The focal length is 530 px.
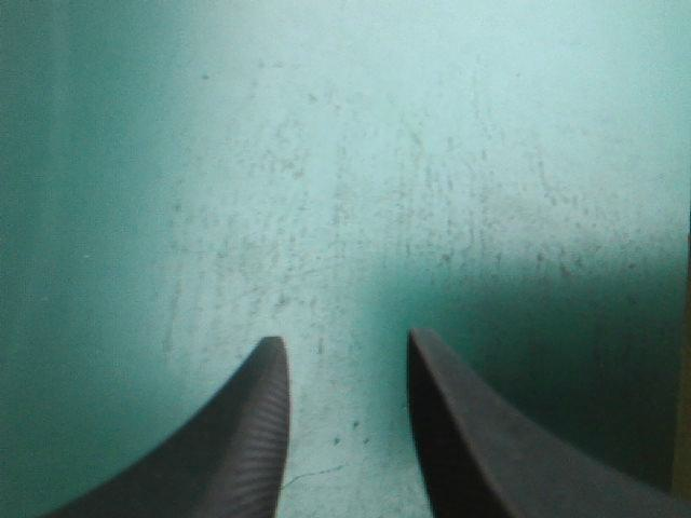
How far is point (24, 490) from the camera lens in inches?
9.37

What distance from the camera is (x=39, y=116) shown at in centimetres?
27.7

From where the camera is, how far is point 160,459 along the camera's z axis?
0.238 feet

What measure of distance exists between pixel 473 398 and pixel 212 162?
24.2 cm

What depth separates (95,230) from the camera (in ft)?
0.893

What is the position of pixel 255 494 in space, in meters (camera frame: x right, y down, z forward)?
(-0.012, 0.036, 0.074)

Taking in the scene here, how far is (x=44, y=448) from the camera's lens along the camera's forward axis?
244 mm

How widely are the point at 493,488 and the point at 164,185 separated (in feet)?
0.848

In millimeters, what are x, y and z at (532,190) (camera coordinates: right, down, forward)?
(131, -29, 368)

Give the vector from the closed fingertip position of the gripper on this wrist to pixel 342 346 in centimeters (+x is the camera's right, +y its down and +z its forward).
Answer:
(-0.1, 3.3, 17.8)

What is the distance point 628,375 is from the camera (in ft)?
1.176

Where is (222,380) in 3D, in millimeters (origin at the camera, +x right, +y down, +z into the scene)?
(-60, 76, 272)

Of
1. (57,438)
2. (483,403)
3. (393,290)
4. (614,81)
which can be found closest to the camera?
(483,403)

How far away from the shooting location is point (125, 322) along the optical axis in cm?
26.6

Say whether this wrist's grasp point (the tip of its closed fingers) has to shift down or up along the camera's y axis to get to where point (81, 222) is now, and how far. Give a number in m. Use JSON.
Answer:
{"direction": "up", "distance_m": 0.036}

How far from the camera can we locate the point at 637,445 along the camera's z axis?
0.347 m

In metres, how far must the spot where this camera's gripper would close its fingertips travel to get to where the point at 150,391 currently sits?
0.176

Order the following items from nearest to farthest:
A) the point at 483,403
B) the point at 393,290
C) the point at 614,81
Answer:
the point at 483,403
the point at 393,290
the point at 614,81

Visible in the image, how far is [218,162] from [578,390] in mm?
263

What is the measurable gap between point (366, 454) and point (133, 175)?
19.4 centimetres

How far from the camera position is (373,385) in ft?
0.977

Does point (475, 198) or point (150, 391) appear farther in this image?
point (475, 198)

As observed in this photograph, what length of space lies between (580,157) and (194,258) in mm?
282

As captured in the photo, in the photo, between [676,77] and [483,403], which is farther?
[676,77]

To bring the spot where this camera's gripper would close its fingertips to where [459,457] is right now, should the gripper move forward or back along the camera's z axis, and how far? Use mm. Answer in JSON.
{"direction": "back", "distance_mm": 48}

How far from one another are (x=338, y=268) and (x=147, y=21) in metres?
0.179

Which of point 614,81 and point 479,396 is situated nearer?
point 479,396
